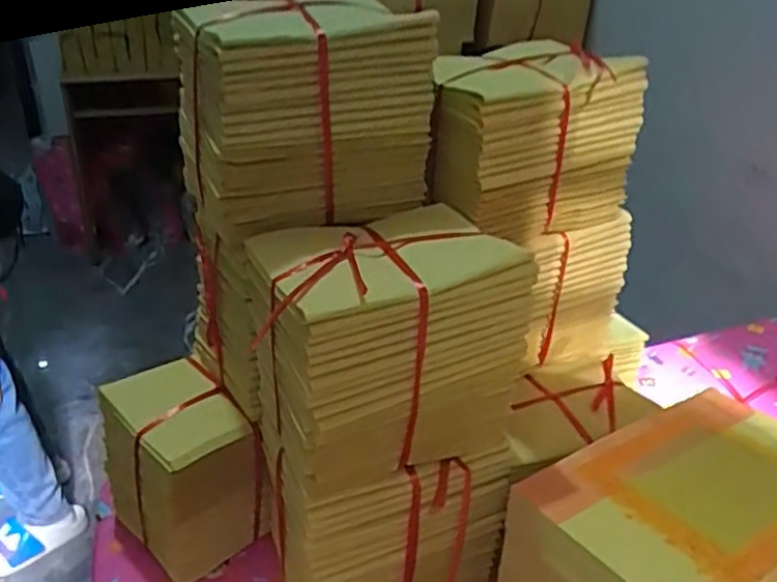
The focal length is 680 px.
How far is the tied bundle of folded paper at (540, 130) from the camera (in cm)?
53.7
